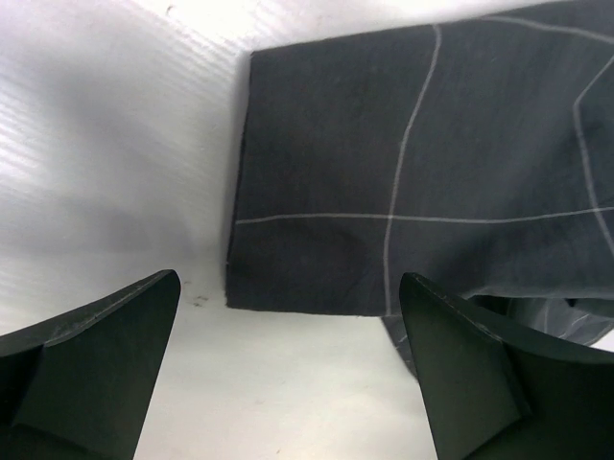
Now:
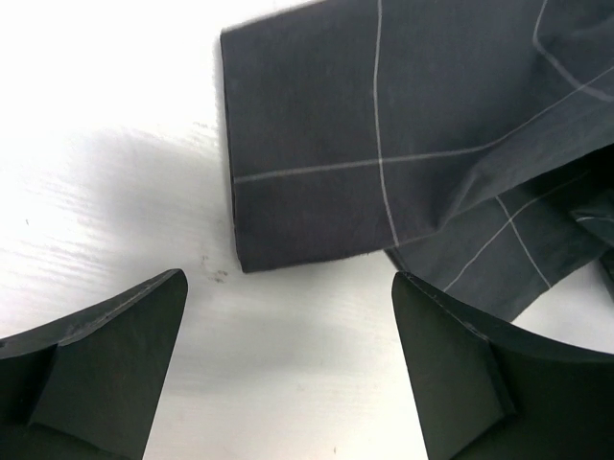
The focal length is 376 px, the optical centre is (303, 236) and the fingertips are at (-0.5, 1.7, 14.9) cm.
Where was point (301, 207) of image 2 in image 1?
[300, 251]
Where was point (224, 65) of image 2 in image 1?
[251, 96]
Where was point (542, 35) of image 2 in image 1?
[584, 114]
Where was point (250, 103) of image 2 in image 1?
[271, 143]
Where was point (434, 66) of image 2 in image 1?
[469, 129]
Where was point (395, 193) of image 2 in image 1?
[397, 253]
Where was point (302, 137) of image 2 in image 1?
[318, 183]
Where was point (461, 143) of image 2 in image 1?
[472, 214]
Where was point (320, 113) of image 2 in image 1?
[343, 161]
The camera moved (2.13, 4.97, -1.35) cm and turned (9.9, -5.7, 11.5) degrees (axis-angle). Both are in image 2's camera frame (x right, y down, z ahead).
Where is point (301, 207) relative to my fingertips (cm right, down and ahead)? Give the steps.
In image 1: (300, 251)
Lens distortion: small
Corrected for the turn = (300, 251) rotated by (-9.9, 5.7, -11.5) degrees = (347, 314)
Shift in y = 314 - 207 = 107 px
Pixels from centre = 314 - 236 = 78 px
Depth = (focal length × move down - pixels from centre × move ahead) / shift = (376 × 4.97 - 78 × (-1.35)) / 107 = (1868.72 - (-105.3)) / 107 = 1974.02 / 107 = 18.4 cm
Right of the camera = (x - centre x) × depth / focal length = (301 - 303) × 18.4 / 376 = -0.1 cm
Down from the camera = (y - centre y) × depth / focal length = (207 - 236) × 18.4 / 376 = -1.4 cm
From the fingertips = (right, down, depth) - fingertips = (-0.1, -1.4, 18.4) - (-0.5, 1.7, 14.9) = (0.4, -3.1, 3.5) cm
If I closed now, would that point be between the fingertips? no
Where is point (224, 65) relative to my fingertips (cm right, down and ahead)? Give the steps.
In image 1: (251, 96)
Lens distortion: small
Corrected for the turn = (251, 96) rotated by (-9.9, 5.7, -11.5) degrees = (271, 176)
Shift in y = 176 - 65 = 111 px
Pixels from centre = 176 - 236 = -60 px
Depth = (focal length × move down - pixels from centre × move ahead) / shift = (376 × 4.97 - (-60) × (-1.35)) / 111 = (1868.72 - 81) / 111 = 1787.72 / 111 = 16.1 cm
Right of the camera = (x - centre x) × depth / focal length = (224 - 303) × 16.1 / 376 = -3.4 cm
Down from the camera = (y - centre y) × depth / focal length = (65 - 236) × 16.1 / 376 = -7.3 cm
From the fingertips = (right, down, depth) - fingertips = (-3.4, -7.3, 16.1) - (-0.5, 1.7, 14.9) = (-2.9, -9.0, 1.2) cm
If I closed now, would that point be between the fingertips? no
